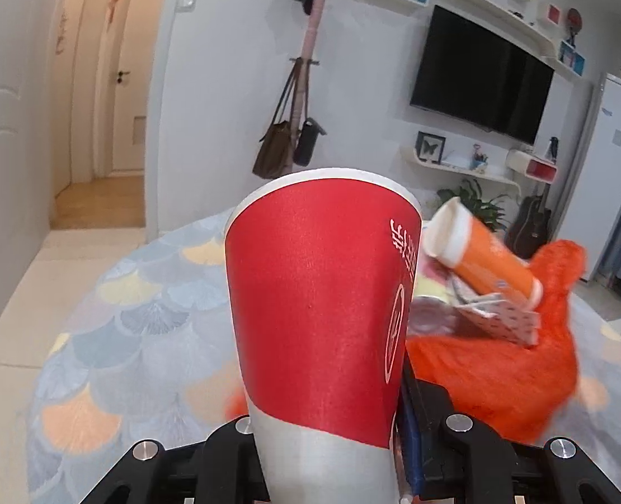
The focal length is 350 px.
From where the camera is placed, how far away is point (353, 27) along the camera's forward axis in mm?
1553

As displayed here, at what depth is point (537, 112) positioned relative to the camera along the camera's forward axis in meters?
1.937

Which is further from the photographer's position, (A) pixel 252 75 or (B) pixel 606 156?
(B) pixel 606 156

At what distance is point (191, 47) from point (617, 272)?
353.9 cm

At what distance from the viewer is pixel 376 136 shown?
1.880m

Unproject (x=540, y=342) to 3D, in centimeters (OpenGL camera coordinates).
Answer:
(17.8, -7.0, -21.8)

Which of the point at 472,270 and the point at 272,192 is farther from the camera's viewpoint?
the point at 472,270

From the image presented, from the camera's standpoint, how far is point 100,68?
243.0 centimetres

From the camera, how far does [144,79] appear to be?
2.759 metres

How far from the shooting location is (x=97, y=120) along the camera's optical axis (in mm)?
2655

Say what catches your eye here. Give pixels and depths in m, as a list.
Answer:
- red paper cup [320, 318]: 0.073 m

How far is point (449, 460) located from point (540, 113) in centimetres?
270.9

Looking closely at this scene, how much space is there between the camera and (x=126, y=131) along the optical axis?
2922 millimetres

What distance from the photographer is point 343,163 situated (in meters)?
1.918

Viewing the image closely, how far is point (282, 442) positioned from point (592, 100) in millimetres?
3274

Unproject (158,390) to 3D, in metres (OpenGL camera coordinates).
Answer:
(-0.108, -0.092, -0.207)

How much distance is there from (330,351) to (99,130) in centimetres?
358.2

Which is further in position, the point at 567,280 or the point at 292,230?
the point at 567,280
